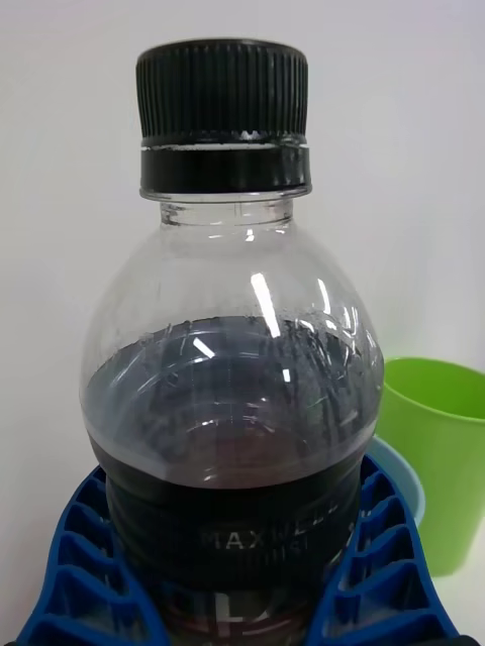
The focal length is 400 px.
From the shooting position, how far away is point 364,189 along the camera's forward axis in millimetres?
383

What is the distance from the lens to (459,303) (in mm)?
549

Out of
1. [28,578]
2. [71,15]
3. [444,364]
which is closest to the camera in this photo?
[71,15]

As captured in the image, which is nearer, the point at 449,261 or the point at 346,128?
the point at 346,128

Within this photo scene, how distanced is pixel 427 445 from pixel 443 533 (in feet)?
0.393

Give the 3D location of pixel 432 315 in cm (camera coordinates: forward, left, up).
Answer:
(52.3, -25.4, 1.3)

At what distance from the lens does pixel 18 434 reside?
0.944 feet

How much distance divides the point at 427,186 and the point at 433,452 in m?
0.294

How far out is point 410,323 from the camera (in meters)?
0.503

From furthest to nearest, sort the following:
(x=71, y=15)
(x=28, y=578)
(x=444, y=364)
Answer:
(x=444, y=364)
(x=28, y=578)
(x=71, y=15)

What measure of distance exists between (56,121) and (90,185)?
1.64 inches

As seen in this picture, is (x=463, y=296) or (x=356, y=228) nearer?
(x=356, y=228)

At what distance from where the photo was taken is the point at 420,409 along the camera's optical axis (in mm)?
424

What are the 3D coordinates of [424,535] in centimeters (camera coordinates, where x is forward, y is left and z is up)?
(46.3, -21.6, -24.8)

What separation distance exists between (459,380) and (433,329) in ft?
0.259

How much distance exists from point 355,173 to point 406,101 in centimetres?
9.1

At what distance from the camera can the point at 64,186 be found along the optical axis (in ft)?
0.858

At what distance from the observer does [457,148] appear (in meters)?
0.444

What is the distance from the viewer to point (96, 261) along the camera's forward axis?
28.1cm

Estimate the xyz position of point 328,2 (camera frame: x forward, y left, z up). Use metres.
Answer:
(0.299, -0.067, 0.245)

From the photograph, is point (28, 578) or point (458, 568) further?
point (458, 568)

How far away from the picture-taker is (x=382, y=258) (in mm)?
434

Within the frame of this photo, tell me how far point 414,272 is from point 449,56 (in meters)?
0.221
